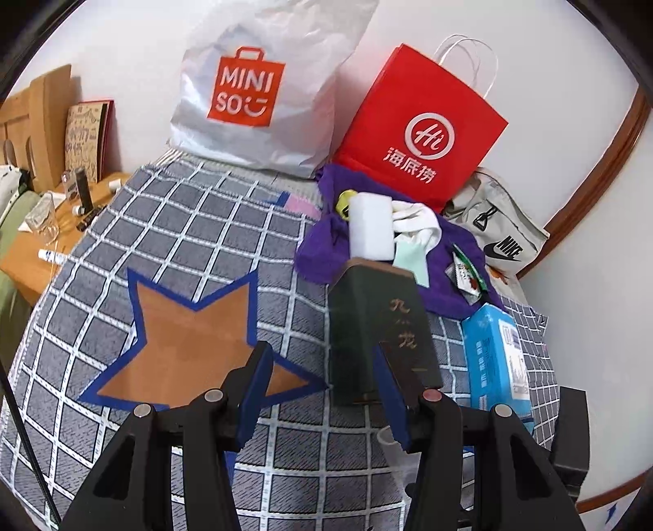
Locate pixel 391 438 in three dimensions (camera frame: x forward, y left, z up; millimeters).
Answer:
(194, -63, -143)

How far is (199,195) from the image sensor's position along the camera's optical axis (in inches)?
10.40

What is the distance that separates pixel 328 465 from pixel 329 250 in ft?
0.647

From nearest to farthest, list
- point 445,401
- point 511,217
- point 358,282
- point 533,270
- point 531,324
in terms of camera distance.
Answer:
point 445,401
point 358,282
point 511,217
point 531,324
point 533,270

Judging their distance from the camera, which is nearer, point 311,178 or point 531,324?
point 311,178

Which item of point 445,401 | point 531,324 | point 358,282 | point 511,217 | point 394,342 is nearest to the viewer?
point 445,401

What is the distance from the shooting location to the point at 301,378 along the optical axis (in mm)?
198

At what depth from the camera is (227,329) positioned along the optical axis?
19.6 cm

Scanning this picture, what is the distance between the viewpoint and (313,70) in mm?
205

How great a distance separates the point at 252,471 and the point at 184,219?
0.250 metres

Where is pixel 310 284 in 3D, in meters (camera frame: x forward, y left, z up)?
(0.259, 0.012, 0.000)

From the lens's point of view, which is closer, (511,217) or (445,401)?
(445,401)

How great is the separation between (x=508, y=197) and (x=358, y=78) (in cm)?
38.1

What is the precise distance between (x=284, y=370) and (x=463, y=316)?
261 mm

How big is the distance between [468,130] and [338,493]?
50.1cm

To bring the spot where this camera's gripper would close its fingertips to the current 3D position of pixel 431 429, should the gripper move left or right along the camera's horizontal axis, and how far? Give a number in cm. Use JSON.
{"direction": "right", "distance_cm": 3.3}

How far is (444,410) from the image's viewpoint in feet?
0.217

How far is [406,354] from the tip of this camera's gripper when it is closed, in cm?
8.3

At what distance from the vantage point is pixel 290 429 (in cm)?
17.0

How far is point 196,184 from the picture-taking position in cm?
26.9

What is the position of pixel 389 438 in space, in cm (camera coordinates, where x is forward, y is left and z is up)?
(19.4, -6.1, -14.2)

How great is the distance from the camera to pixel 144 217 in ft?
0.710

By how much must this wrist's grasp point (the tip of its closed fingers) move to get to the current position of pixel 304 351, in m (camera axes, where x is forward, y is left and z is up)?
(0.081, 0.016, -0.023)

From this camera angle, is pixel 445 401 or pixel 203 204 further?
pixel 203 204

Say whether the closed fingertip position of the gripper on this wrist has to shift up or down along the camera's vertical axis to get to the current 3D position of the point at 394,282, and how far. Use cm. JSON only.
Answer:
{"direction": "up", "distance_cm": 3.6}

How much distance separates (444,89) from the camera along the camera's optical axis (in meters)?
0.260

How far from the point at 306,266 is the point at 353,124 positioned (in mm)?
261
